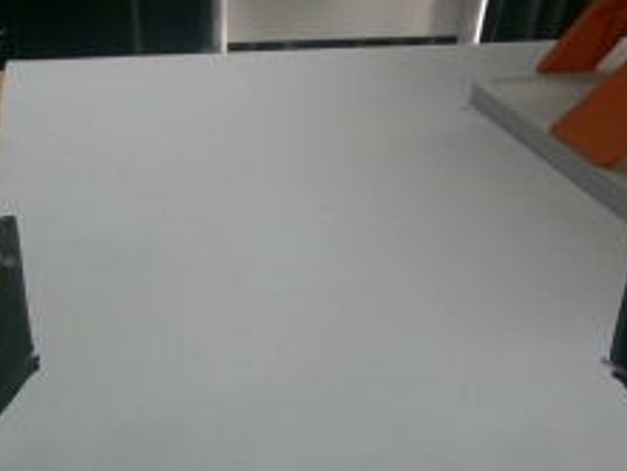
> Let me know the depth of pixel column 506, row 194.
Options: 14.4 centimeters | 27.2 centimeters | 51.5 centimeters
27.2 centimeters
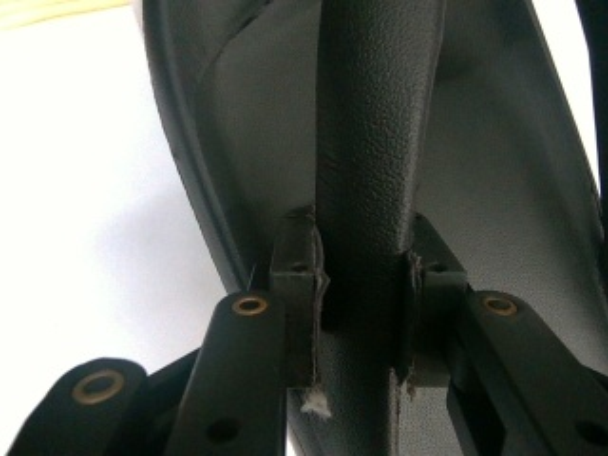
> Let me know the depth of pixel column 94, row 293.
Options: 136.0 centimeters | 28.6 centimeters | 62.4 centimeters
28.6 centimeters
